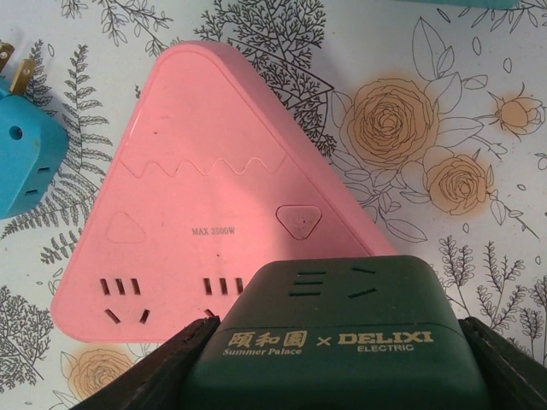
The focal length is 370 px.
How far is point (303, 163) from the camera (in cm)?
12.2
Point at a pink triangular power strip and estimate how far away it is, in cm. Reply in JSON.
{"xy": [224, 200], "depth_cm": 12.8}
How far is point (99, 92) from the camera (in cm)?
16.5
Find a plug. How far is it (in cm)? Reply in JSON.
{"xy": [15, 138], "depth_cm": 15.5}
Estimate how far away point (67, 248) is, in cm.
18.0
